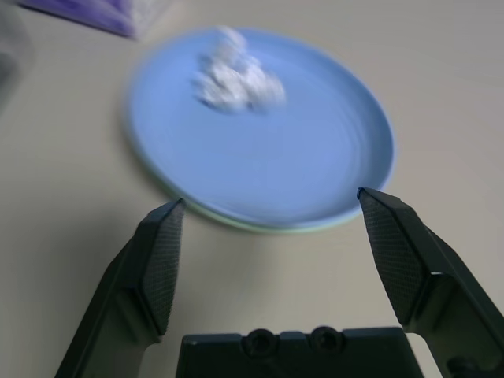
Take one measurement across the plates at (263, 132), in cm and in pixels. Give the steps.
Real size ~ 19.9 cm
Endpoints: (128, 101), (393, 162)
Apparent size = sqrt((393 - 128)**2 + (162 - 101)**2) = 272 px
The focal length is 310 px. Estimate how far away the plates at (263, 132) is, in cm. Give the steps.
Depth = focal length * real size / apparent size = 310 * 19.9 / 272 = 22.7 cm
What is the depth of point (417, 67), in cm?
35.3
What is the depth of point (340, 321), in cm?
18.7
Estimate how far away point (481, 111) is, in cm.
32.8
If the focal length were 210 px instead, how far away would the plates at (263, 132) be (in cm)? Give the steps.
Depth = focal length * real size / apparent size = 210 * 19.9 / 272 = 15.4 cm
